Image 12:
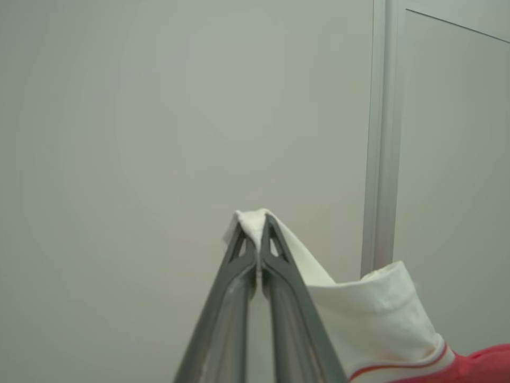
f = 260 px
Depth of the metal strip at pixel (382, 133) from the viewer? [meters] 0.442 m
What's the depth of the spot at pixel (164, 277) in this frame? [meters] 0.341 m
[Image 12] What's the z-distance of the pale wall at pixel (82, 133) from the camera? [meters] 0.311 m
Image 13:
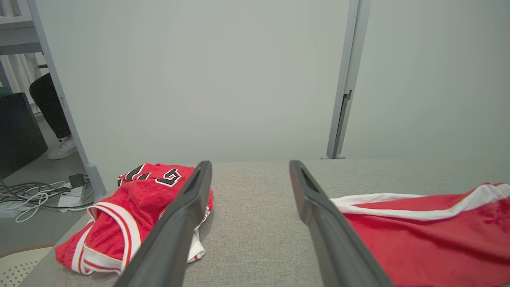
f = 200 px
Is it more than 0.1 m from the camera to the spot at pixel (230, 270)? yes
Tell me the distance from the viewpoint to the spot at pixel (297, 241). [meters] 0.261 m
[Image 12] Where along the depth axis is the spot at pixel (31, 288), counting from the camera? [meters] 0.301 m
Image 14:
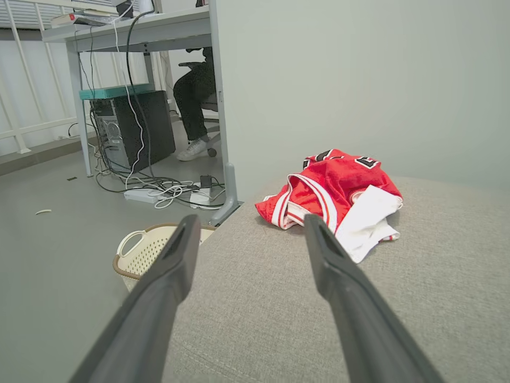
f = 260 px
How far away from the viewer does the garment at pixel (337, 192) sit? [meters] 0.355 m
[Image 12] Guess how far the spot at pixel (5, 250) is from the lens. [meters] 0.292 m
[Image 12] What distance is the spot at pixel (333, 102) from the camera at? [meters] 0.407 m
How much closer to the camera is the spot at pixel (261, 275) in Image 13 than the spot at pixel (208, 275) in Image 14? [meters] 0.088 m
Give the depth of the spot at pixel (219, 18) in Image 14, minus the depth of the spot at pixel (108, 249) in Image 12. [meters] 0.479 m
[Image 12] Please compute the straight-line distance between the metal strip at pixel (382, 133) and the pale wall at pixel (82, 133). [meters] 0.442 m
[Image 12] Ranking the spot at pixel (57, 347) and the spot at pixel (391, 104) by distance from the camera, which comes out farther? the spot at pixel (391, 104)
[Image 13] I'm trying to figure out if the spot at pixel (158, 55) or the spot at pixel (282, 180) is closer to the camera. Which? the spot at pixel (282, 180)
